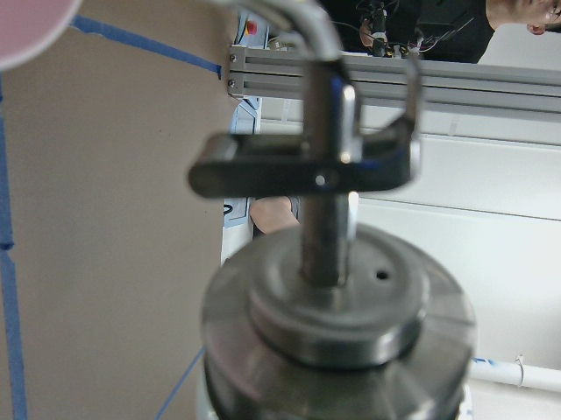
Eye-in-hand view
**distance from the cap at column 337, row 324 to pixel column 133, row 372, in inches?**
Around 14 inches.

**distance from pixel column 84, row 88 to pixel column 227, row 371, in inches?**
Around 9 inches.

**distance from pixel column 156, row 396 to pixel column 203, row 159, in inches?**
Around 17 inches.

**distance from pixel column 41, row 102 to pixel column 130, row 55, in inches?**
Around 4 inches.

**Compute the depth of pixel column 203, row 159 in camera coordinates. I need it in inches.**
Around 4 inches.

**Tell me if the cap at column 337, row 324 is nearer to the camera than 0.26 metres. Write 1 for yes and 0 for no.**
1

